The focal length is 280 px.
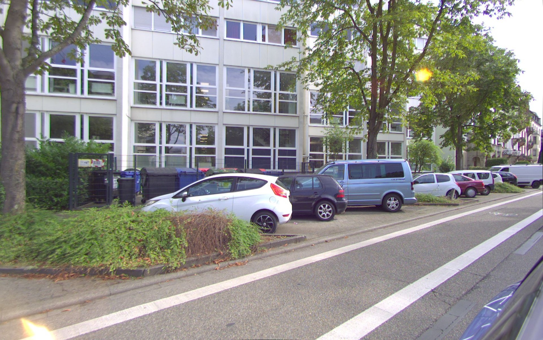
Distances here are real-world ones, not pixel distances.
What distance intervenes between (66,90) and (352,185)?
1609 cm

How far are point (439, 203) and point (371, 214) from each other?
497 centimetres

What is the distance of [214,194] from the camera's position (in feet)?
22.0

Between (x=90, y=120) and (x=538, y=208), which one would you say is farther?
(x=90, y=120)

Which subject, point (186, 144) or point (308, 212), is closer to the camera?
point (308, 212)

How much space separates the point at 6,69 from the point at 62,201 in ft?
17.1

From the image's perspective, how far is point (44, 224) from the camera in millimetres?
5163

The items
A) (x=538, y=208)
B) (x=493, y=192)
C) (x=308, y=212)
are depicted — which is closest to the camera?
(x=308, y=212)

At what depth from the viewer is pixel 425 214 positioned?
9.57 metres

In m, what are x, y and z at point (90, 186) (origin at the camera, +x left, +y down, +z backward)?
(8.48, 0.92, -13.38)

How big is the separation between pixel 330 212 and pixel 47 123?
18995 mm

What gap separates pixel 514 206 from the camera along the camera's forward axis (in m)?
12.1

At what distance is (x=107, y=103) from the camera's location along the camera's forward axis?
14992 millimetres

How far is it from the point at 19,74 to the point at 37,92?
11.6 meters

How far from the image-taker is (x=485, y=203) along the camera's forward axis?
13585mm

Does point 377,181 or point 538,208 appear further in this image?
point 538,208

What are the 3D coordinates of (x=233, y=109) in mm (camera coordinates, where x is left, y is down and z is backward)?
(2266, -3572, -18304)

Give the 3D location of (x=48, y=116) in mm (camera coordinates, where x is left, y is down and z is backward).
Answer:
(12804, -2821, -16408)

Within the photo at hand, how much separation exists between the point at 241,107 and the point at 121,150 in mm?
8795

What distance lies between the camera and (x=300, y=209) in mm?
8750

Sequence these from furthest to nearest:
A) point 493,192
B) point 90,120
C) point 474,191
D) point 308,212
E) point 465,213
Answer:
point 493,192 → point 90,120 → point 474,191 → point 465,213 → point 308,212

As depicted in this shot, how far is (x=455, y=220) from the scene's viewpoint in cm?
869

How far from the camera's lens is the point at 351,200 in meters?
10.7
